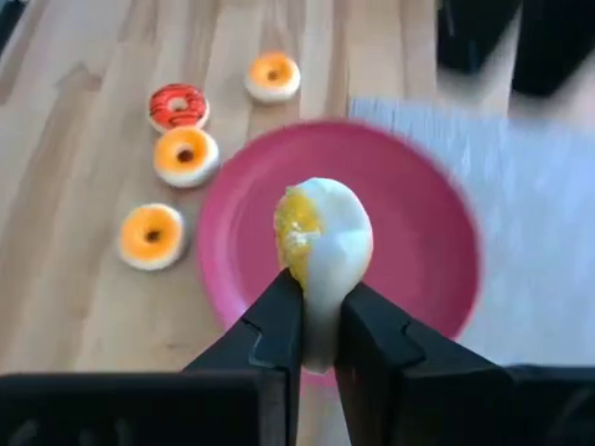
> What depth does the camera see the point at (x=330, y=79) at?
37.5 cm
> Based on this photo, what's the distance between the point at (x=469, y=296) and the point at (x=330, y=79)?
22.5 cm
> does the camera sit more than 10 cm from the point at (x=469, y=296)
Yes
